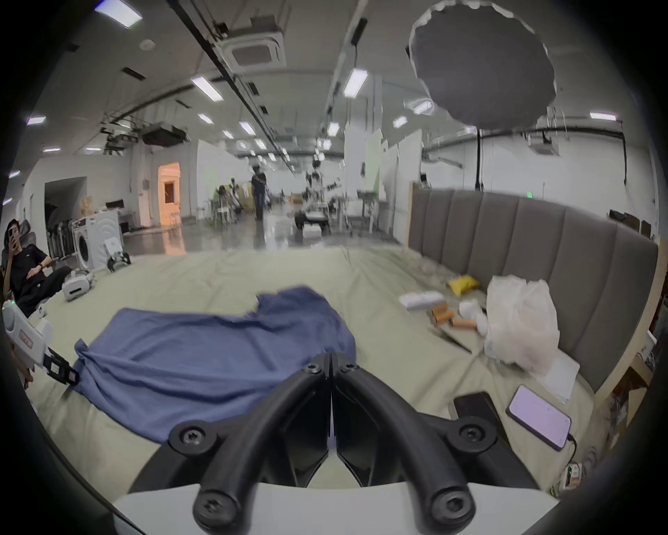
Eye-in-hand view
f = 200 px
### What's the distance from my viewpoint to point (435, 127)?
approx. 599.7 centimetres

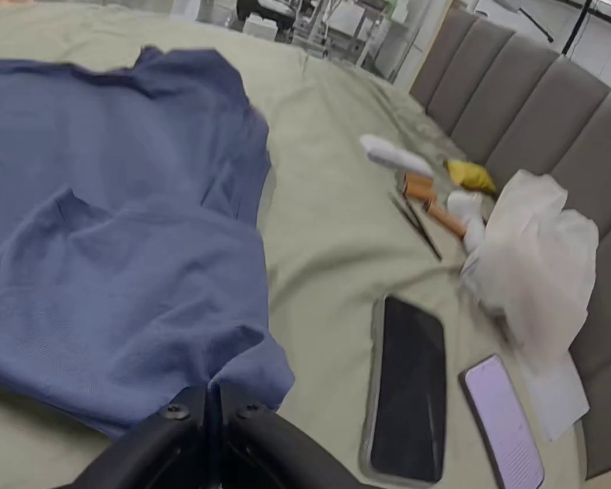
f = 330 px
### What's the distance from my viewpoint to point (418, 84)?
approx. 96.3 centimetres

